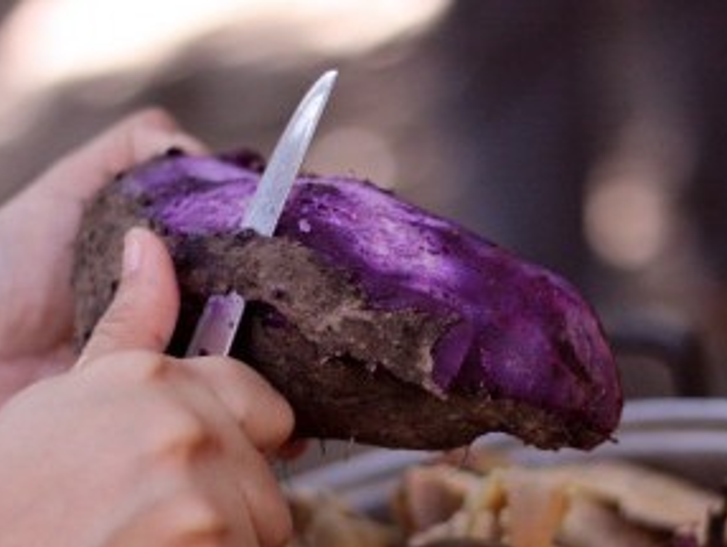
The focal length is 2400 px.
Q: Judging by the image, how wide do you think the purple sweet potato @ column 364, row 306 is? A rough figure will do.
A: About 8 centimetres.
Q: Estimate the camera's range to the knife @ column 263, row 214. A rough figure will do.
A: About 82 centimetres.
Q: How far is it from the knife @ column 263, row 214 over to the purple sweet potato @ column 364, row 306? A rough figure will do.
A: About 5 centimetres.
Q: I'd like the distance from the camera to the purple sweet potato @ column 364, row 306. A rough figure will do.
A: About 79 centimetres.
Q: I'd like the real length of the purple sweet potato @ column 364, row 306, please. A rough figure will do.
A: About 19 centimetres.
